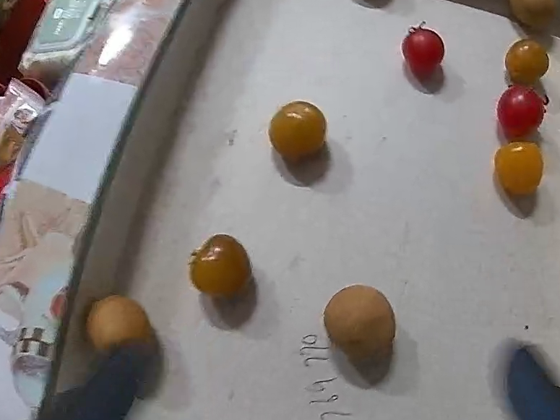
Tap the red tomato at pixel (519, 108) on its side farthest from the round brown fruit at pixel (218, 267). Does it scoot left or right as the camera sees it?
Left
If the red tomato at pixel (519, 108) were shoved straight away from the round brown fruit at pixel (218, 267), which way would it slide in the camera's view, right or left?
Right
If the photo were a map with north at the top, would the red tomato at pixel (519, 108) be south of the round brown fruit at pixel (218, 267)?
No
